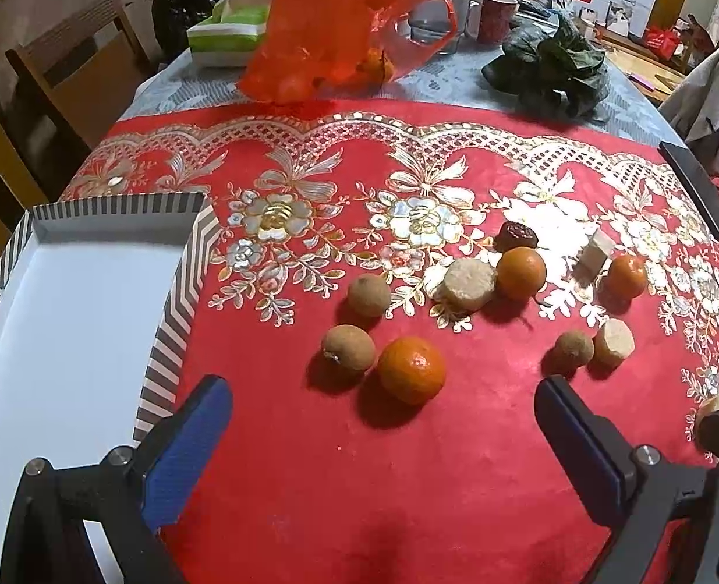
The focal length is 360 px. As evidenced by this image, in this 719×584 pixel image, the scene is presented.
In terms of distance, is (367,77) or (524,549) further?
(367,77)

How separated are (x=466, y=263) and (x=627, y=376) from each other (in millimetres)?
139

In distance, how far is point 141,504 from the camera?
0.190ft

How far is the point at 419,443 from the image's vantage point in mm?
177

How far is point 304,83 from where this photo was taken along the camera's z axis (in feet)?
1.06

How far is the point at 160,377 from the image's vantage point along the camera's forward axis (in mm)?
169

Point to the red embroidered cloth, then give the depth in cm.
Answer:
(388, 492), 16.4 cm

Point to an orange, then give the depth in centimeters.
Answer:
(411, 370), 16.8 centimeters

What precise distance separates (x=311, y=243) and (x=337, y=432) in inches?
4.98

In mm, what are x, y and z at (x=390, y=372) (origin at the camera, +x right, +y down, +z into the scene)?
(15, 39, 170)

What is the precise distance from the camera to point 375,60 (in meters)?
0.33

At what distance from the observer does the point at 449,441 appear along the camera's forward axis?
176 millimetres

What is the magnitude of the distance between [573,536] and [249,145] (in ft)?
1.27

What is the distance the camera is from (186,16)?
0.62 meters

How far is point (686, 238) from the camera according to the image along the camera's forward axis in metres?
0.24

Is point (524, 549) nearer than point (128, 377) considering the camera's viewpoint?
Yes

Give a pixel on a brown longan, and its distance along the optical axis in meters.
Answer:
(348, 347), 0.181 meters

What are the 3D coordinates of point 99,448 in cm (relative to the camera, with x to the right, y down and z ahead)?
(-16.5, 10.0, 16.6)

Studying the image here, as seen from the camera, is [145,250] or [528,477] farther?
[145,250]

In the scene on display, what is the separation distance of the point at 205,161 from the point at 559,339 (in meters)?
0.32

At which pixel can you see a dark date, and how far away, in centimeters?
(515, 234), 22.9 centimeters
